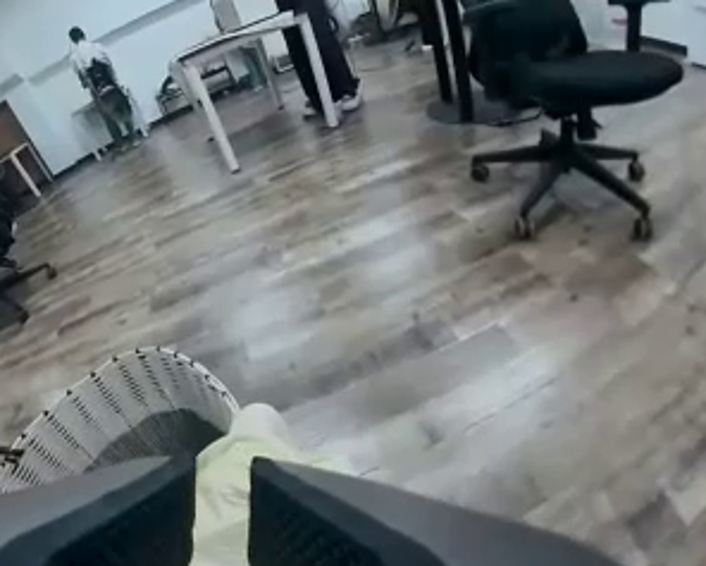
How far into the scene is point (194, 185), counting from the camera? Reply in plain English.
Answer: In this image, the depth of point (194, 185) is roughly 2.06m.
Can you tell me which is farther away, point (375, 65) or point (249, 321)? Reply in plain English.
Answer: Between point (375, 65) and point (249, 321), the greater distance from the camera belongs to point (375, 65).
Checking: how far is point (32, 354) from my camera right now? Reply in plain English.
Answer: The picture puts point (32, 354) at a depth of 1.09m.
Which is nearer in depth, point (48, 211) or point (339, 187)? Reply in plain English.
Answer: Looking at point (48, 211) and point (339, 187), the camera sits closer to point (339, 187).
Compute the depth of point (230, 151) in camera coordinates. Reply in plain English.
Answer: The estimated depth of point (230, 151) from the camera is 1.99m.
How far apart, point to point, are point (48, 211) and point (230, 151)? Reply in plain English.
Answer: Straight-line distance, point (48, 211) to point (230, 151): 2.33m.
